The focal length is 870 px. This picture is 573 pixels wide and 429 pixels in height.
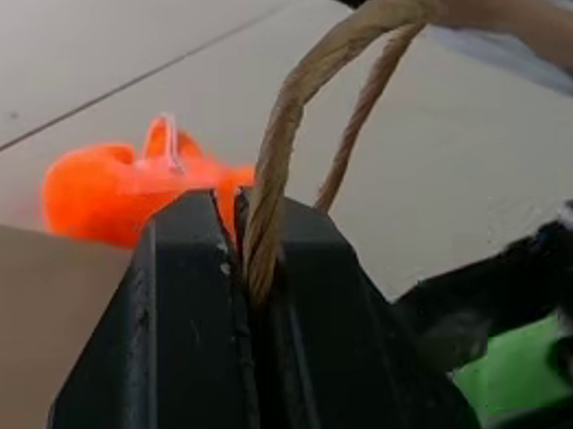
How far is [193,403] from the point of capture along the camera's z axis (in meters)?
0.061

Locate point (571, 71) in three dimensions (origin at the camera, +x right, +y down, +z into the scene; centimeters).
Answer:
(29.9, -15.5, 99.0)

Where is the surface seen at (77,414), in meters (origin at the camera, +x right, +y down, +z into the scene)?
(-0.016, 0.015, 0.065)

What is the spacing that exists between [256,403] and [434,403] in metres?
0.014

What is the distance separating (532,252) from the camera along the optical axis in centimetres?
24.1

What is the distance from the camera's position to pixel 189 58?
55.1 cm

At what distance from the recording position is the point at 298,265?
0.075 meters

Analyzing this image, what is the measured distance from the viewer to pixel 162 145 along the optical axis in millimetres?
376

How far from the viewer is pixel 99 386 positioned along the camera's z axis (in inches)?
2.61

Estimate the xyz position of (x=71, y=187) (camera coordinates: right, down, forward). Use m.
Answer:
(-0.086, -0.011, 0.340)

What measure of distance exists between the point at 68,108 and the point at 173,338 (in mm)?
402

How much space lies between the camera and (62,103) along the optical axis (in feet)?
1.477

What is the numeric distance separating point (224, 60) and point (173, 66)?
0.044 meters

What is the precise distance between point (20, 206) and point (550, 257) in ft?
0.724

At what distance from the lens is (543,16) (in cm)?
97.6

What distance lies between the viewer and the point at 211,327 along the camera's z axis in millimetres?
67
